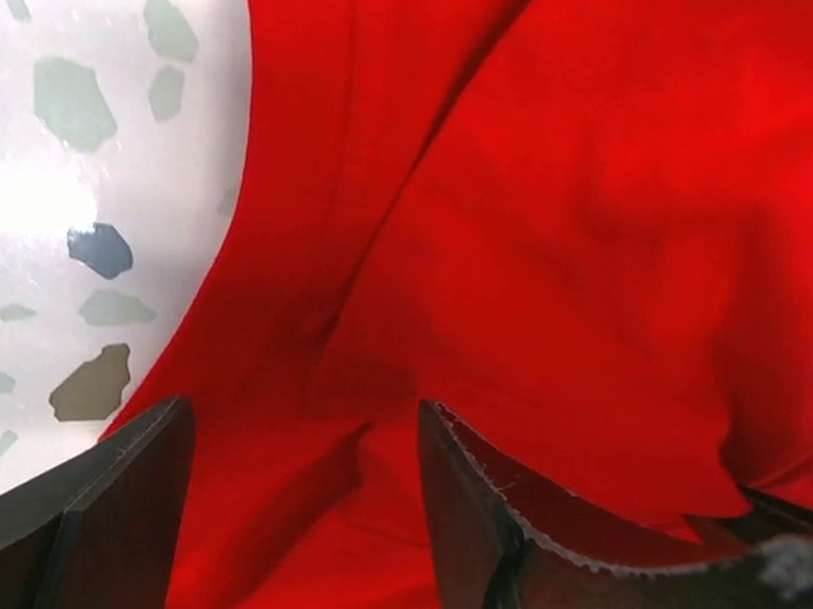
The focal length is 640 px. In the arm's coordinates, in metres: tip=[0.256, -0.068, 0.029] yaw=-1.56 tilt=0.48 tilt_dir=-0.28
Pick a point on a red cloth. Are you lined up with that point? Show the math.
Red cloth: at (546, 192)
Where the gripper would land: (296, 376)
Error right in the image ≈ 0.061 m
Error up in the image ≈ 0.046 m
Image right, in the arm's axes = (cos(yaw), sin(yaw)) = (cos(-1.56), sin(-1.56)) = (0.011, -1.000)
Image up, in the arm's axes = (-sin(yaw), cos(yaw)) = (1.000, 0.011)
Move = error right · image right + error up · image up = 0.061 · (0.011, -1.000) + 0.046 · (1.000, 0.011) = (0.047, -0.060) m
Target = tip + move = (0.256, -0.068) + (0.047, -0.060) = (0.303, -0.128) m
Length of the move = √(0.047² + (-0.060)²) = 0.076 m
Lined up (within 0.02 m)? 0.076 ≥ 0.02, so no
